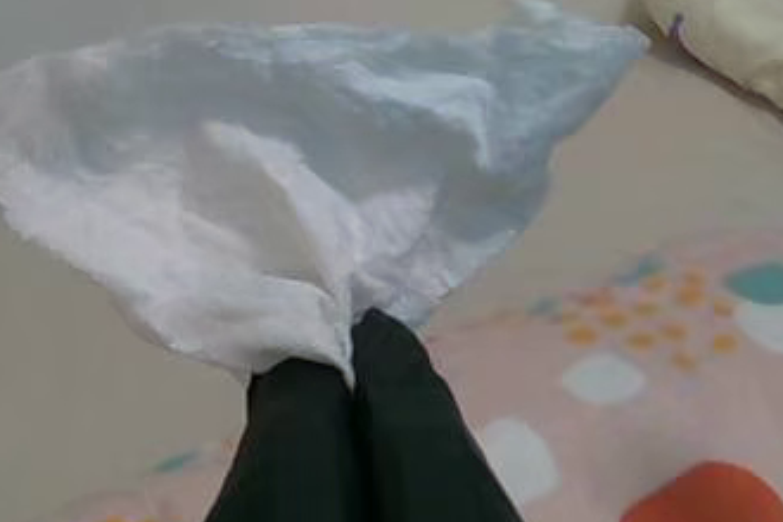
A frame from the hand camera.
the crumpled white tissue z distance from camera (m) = 0.115
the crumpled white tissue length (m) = 0.066
